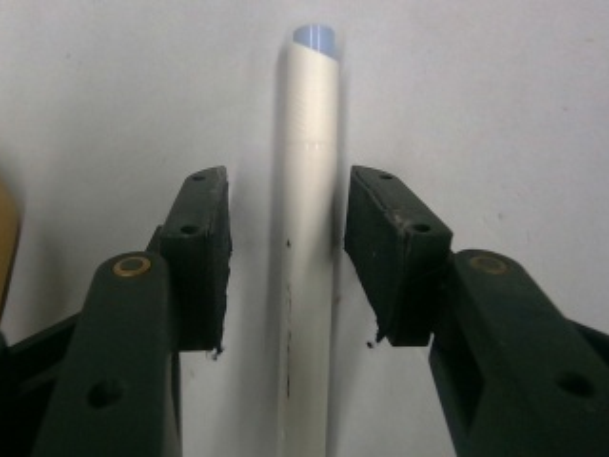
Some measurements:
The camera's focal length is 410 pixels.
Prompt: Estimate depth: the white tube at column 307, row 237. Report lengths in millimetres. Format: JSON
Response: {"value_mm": 93}

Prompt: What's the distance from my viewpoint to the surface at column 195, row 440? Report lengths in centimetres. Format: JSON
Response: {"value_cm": 11.1}

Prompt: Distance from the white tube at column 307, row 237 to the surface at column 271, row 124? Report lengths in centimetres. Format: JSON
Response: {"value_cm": 3.4}

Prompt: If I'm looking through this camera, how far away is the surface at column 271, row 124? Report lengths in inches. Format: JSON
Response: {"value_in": 4.3}

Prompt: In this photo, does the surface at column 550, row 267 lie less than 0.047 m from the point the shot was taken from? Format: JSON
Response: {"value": false}

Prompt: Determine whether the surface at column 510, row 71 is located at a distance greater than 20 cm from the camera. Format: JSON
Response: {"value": false}

